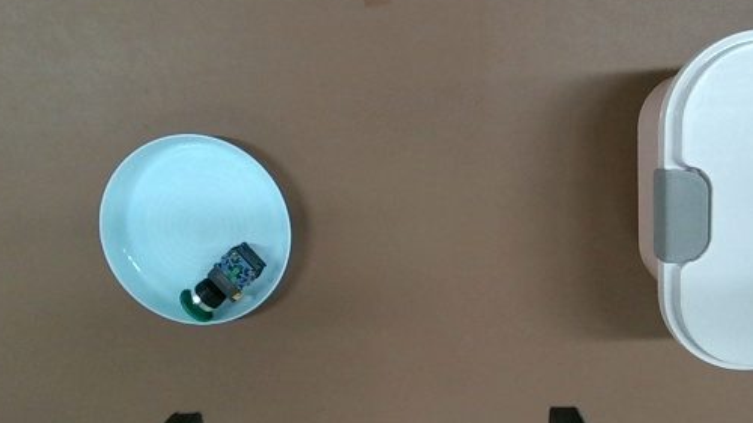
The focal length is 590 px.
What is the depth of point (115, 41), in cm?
54.6
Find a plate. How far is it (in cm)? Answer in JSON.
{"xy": [187, 197], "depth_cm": 56.6}
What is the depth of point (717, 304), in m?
0.404
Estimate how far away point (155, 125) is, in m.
0.558
